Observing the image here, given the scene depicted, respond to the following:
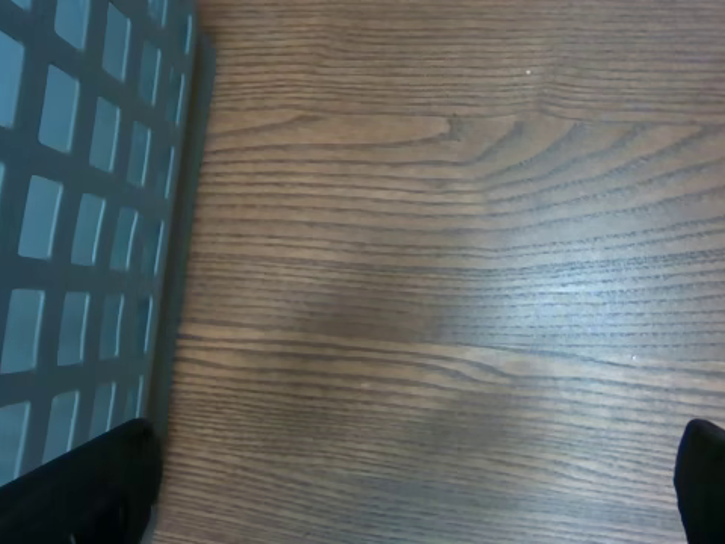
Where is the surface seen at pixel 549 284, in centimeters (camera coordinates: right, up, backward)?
(9.6, -0.7, -24.3)

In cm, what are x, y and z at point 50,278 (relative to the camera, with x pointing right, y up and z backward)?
(-10.3, -0.2, -17.3)

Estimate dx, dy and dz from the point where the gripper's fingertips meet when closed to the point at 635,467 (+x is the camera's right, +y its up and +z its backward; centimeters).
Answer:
(4.4, -0.4, 0.6)

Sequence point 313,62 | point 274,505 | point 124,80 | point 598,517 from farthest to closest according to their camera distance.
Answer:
point 313,62, point 274,505, point 598,517, point 124,80

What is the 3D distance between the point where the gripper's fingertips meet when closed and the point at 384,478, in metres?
0.173

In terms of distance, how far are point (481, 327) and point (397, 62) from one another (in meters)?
0.153

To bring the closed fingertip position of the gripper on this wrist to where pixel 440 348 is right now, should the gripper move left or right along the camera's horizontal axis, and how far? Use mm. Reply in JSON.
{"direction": "right", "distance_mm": 32}

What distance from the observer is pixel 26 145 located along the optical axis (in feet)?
0.520

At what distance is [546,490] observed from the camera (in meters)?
0.234

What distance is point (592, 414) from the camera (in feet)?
0.762

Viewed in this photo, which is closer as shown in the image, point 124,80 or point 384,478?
point 124,80

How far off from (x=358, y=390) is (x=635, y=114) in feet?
0.671

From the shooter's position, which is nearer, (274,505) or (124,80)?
(124,80)

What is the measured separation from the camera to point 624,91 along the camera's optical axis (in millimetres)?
244

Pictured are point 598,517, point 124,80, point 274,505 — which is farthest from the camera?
point 274,505

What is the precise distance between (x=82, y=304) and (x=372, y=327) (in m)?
0.131

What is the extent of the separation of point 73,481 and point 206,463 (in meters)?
0.220

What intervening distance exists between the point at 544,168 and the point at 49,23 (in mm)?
213

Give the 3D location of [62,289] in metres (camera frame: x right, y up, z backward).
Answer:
(-0.103, -0.006, -0.179)

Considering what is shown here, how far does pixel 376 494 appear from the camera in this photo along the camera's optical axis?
0.827 ft

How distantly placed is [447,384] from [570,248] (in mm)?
94

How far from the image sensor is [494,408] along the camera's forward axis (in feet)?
0.798

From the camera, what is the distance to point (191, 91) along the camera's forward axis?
10.34 inches

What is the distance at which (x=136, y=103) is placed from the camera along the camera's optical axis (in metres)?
0.211

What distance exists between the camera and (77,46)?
0.176 metres

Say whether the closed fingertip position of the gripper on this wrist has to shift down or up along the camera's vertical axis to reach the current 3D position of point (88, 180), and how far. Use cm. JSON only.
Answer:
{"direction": "up", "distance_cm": 6.7}

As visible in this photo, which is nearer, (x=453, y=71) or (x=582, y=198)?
(x=582, y=198)
